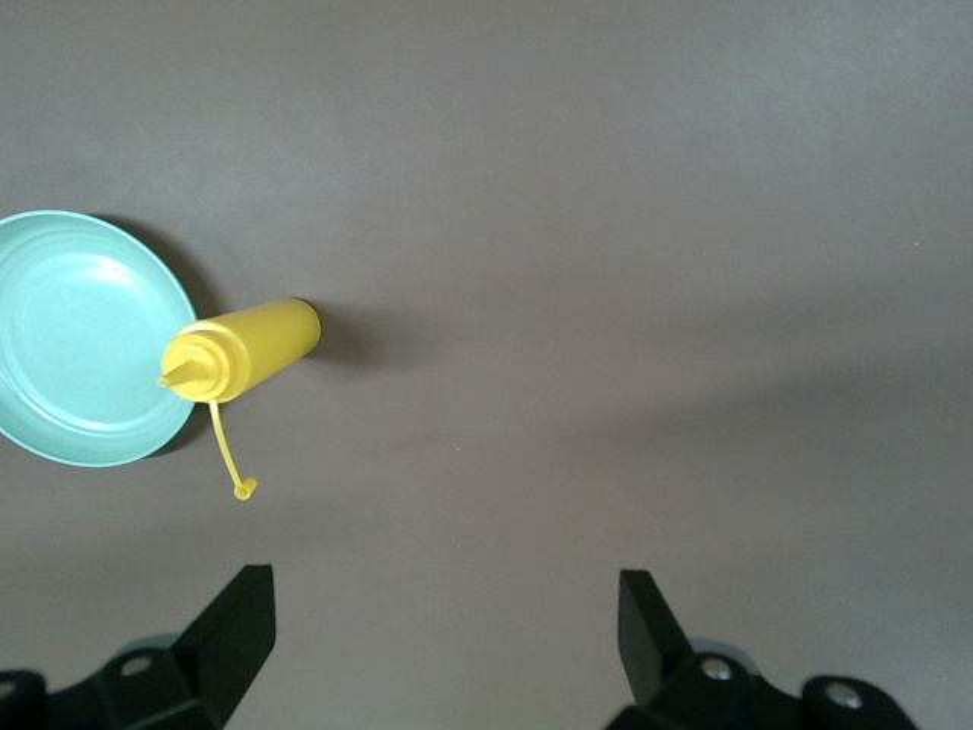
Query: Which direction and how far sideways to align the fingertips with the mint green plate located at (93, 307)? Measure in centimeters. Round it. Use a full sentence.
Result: Relative to the jaws, the side-to-side position of the mint green plate located at (93, 307) is 30 centimeters left.
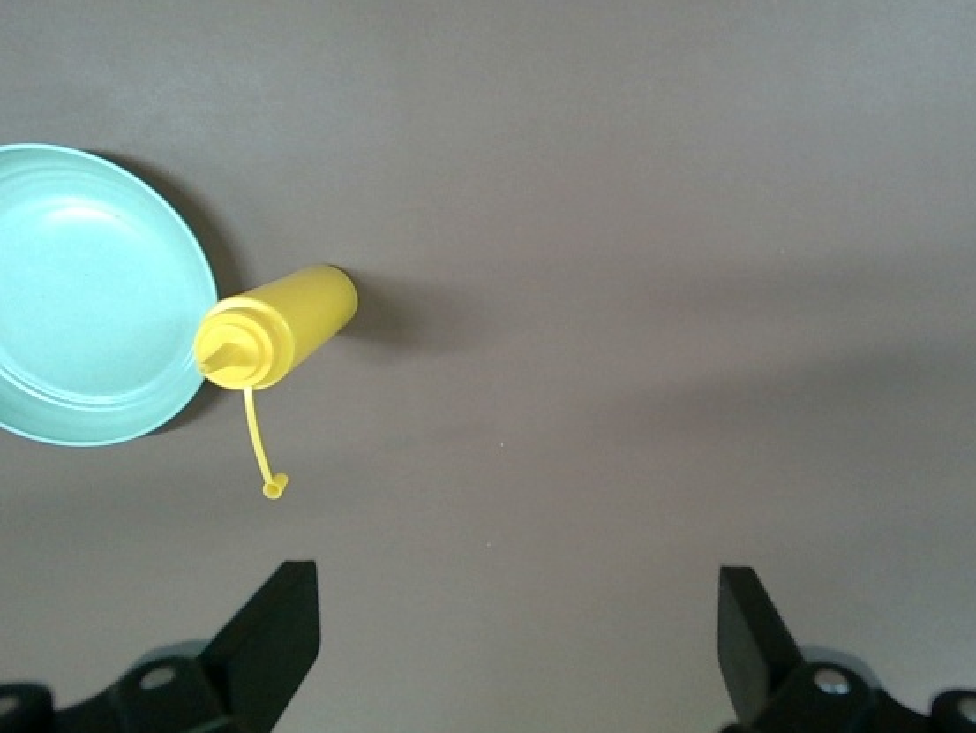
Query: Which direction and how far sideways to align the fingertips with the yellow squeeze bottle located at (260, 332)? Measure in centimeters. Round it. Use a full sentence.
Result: Relative to the jaws, the side-to-side position of the yellow squeeze bottle located at (260, 332) is 13 centimeters left.
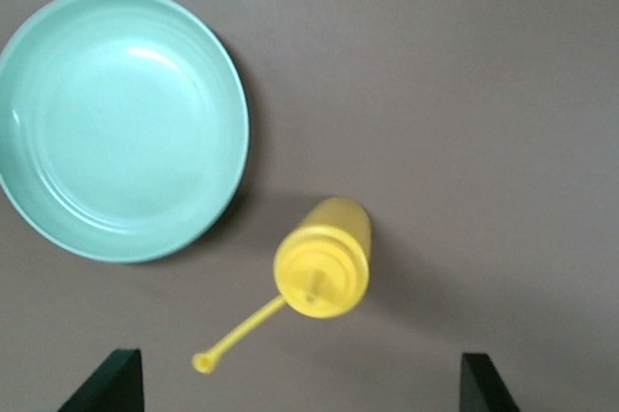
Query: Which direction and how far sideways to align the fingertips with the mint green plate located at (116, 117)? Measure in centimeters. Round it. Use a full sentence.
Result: Relative to the jaws, the side-to-side position of the mint green plate located at (116, 117) is 16 centimeters left.
